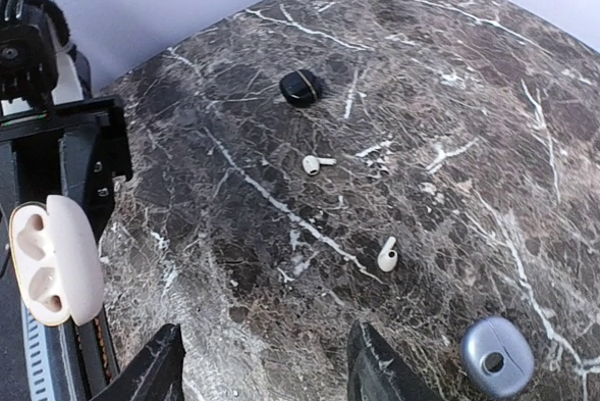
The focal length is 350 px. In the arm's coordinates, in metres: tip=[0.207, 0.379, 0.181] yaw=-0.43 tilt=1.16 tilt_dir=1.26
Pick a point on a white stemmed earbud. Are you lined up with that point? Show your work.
White stemmed earbud: at (311, 162)
Where the gripper would land, going straight down: (326, 380)
Offset right in the image: about 0.003 m
Offset up in the image: about 0.197 m
Image right, in the arm's axes = (cos(yaw), sin(yaw)) = (cos(-0.43), sin(-0.43)) = (0.909, -0.417)
Image up, in the arm's axes = (-sin(yaw), cos(yaw)) = (0.417, 0.909)
Move = offset right * image right + offset up * image up = 0.003 * (0.909, -0.417) + 0.197 * (0.417, 0.909) = (0.085, 0.178) m
Target = tip + move = (0.207, 0.379) + (0.085, 0.178) = (0.292, 0.557) m
Distance to move = sqrt(0.085^2 + 0.178^2) = 0.197 m
Lined up (within 0.02 m)? 0.197 >= 0.02, so no
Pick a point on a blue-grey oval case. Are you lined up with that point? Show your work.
Blue-grey oval case: at (496, 352)
Where the gripper would land, going straight down: (326, 380)
Offset right in the image: about 0.120 m
Offset up in the image: about -0.004 m
Image right, in the arm's axes = (cos(yaw), sin(yaw)) = (cos(-0.43), sin(-0.43)) = (0.909, -0.417)
Image up, in the arm's axes = (-sin(yaw), cos(yaw)) = (0.417, 0.909)
Move = offset right * image right + offset up * image up = 0.120 * (0.909, -0.417) + (-0.004) * (0.417, 0.909) = (0.107, -0.054) m
Target = tip + move = (0.207, 0.379) + (0.107, -0.054) = (0.314, 0.325) m
Distance to move = sqrt(0.107^2 + (-0.054)^2) = 0.120 m
Lined up (within 0.02 m)? 0.120 >= 0.02, so no
